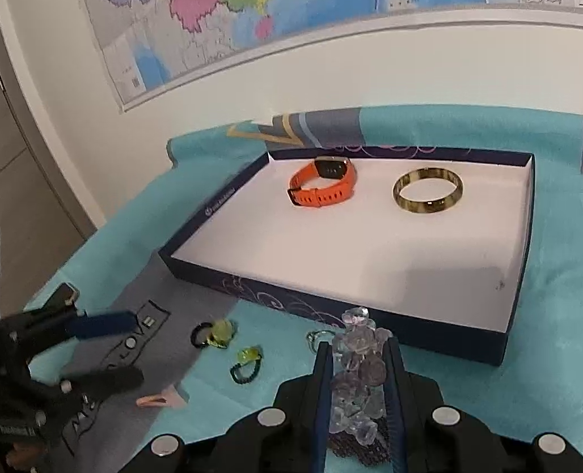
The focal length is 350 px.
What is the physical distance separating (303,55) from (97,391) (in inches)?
16.37

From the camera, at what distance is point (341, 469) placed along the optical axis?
0.142 metres

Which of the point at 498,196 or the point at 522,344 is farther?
the point at 498,196

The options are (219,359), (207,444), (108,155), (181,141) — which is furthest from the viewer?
(108,155)

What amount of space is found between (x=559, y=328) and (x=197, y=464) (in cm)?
19.2

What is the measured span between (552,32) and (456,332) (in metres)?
0.299

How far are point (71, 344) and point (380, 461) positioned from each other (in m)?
0.342

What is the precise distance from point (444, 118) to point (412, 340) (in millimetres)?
262

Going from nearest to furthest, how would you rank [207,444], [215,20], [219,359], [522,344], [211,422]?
[207,444]
[522,344]
[211,422]
[219,359]
[215,20]

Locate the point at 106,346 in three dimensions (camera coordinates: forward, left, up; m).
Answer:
(0.290, 0.183, -0.099)

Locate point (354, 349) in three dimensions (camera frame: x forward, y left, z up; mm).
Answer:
(114, -21, -39)

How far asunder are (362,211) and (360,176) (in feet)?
0.192

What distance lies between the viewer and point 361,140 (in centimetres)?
41.0

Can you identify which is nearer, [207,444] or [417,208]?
[207,444]

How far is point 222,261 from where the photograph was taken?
1.046 ft

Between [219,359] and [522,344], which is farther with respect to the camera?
[219,359]

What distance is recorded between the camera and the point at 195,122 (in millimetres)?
613

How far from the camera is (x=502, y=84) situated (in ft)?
0.928

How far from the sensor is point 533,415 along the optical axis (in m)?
0.121

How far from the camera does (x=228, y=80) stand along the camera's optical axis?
0.503 metres

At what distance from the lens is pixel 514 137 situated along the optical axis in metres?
0.289

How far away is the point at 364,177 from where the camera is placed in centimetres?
34.2

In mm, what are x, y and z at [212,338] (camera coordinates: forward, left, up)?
(242, 60, -73)
